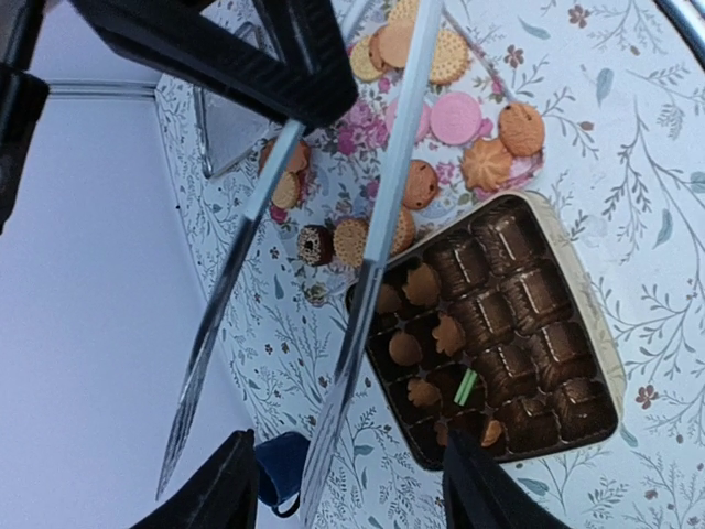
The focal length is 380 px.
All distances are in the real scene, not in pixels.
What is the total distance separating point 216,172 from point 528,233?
1.464 feet

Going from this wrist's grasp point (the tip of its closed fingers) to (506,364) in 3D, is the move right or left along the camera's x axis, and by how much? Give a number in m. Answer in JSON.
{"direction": "right", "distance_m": 0.116}

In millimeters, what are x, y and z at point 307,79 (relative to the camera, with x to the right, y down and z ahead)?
(-11, -48, 92)

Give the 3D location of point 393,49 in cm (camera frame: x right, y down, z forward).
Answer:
(3.7, -17.8, 28.3)

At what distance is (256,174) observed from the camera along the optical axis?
47.4 centimetres

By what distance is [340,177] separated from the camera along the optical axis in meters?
0.372

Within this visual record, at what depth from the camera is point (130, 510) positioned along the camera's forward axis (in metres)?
0.411

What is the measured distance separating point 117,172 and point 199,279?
276 mm

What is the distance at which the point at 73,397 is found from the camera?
17.07 inches

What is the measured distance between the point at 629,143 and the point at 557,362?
0.538ft

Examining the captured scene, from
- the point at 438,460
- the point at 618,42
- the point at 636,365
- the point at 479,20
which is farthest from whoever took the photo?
the point at 438,460

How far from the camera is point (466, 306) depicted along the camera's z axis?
27.7cm

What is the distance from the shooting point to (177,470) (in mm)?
490

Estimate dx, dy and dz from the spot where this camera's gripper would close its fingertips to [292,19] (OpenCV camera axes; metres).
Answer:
(-0.017, -0.124, 0.002)

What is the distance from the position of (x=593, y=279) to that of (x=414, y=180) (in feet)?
0.540

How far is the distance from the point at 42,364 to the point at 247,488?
563 mm

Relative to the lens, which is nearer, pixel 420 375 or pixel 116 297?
pixel 420 375

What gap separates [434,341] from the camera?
0.285 metres

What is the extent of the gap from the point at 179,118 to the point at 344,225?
0.461 metres

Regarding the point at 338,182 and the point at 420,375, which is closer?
the point at 420,375

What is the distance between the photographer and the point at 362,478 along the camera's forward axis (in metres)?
0.426

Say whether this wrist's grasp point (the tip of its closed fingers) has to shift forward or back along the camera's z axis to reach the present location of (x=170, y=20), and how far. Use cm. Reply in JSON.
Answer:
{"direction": "back", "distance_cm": 2.6}

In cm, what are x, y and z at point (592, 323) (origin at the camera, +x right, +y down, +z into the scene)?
(14.5, 3.8, 19.1)

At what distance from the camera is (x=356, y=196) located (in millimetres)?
363

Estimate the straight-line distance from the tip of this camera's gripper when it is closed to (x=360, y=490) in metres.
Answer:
0.423

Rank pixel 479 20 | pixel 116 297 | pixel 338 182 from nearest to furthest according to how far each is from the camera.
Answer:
1. pixel 479 20
2. pixel 338 182
3. pixel 116 297
